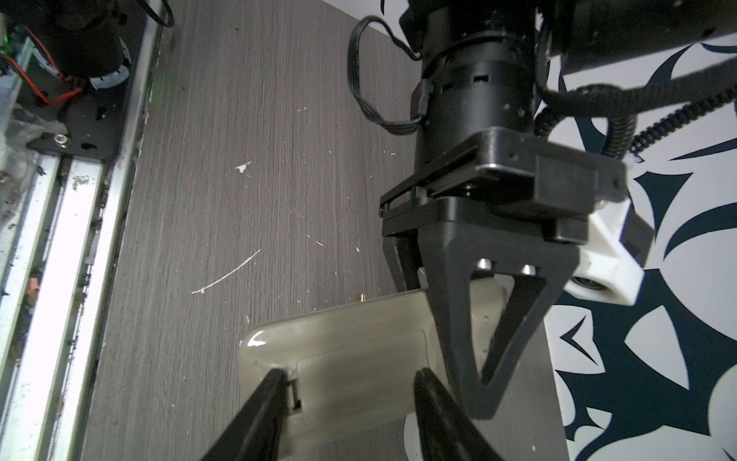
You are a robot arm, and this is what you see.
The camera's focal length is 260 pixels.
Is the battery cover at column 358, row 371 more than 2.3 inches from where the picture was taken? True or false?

True.

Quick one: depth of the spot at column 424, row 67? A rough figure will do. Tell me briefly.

Close to 5 inches.

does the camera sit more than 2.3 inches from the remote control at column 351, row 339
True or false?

True.

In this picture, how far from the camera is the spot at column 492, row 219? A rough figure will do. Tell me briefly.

It's about 4 inches away.

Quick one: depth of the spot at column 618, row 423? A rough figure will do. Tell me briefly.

Looks like 18 inches.

